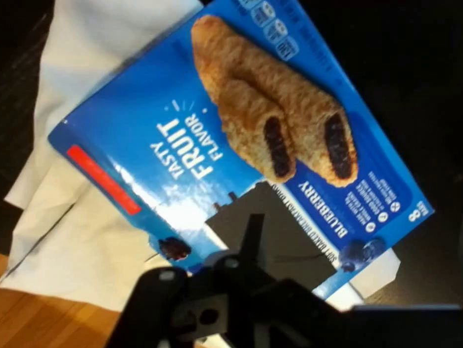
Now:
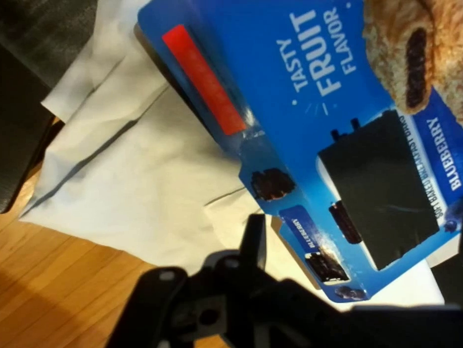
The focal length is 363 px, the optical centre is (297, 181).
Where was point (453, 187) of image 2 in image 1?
[340, 235]
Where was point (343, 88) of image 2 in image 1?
[215, 171]
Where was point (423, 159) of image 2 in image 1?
[303, 216]
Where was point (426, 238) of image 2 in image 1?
[325, 280]
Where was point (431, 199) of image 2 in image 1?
[321, 247]
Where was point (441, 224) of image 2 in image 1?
[337, 266]
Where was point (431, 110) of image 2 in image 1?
[300, 177]
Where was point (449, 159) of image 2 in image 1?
[329, 213]
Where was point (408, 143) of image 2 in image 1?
[285, 205]
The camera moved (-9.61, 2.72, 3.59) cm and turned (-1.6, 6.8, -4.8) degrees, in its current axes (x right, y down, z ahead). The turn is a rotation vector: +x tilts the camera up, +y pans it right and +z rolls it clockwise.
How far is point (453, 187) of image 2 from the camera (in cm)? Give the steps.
In image 1: (340, 235)
Lens distortion: small
With the camera's turn undone = (340, 235) rotated by (1.6, -6.8, 4.8) degrees = (292, 226)
Disparity in x = 292 − 453 = -161 px
Pixels from centre = 292 − 297 = -5 px
Depth = (focal length × move right − pixels from centre × move ahead) / disparity = (363 × (-9.61) − (-5) × 3.59) / (-161) = (-3488.43 − (-17.95)) / (-161) = -3470.48 / (-161) = 21.6 cm
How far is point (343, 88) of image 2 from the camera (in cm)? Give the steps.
In image 1: (215, 171)
Lens distortion: small
With the camera's turn undone = (215, 171) rotated by (1.6, -6.8, 4.8) degrees = (170, 151)
Disparity in x = 170 − 343 = -173 px
Pixels from centre = 170 − 297 = -127 px
Depth = (focal length × move right − pixels from centre × move ahead) / disparity = (363 × (-9.61) − (-127) × 3.59) / (-173) = (-3488.43 − (-455.93)) / (-173) = -3032.5 / (-173) = 17.5 cm
